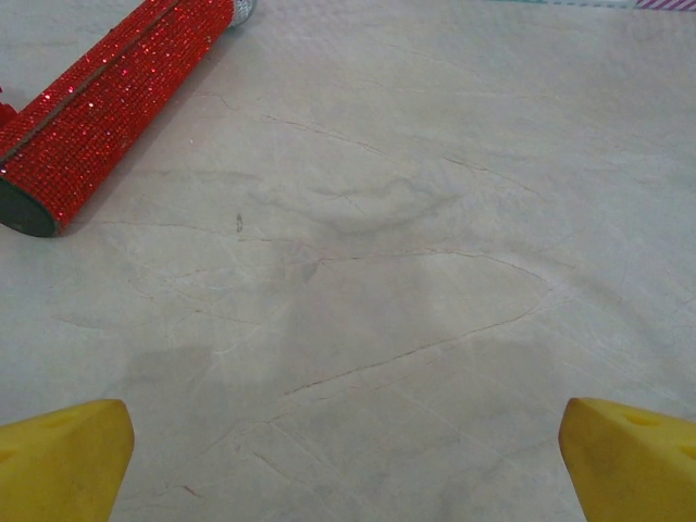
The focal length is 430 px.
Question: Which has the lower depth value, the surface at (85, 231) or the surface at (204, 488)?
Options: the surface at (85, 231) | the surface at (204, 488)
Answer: the surface at (204, 488)

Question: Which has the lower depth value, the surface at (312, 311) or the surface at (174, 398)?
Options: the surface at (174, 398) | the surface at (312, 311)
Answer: the surface at (174, 398)

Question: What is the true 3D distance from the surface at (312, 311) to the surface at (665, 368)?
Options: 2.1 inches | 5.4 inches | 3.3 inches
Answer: 5.4 inches

